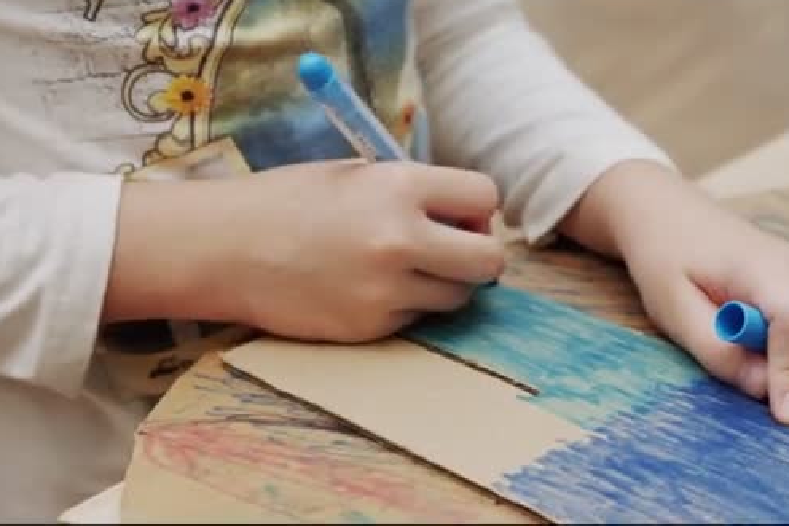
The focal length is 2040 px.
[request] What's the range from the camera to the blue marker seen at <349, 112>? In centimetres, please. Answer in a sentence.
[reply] Relative to the camera, the blue marker seen at <349, 112> sits at a depth of 74.7 cm.
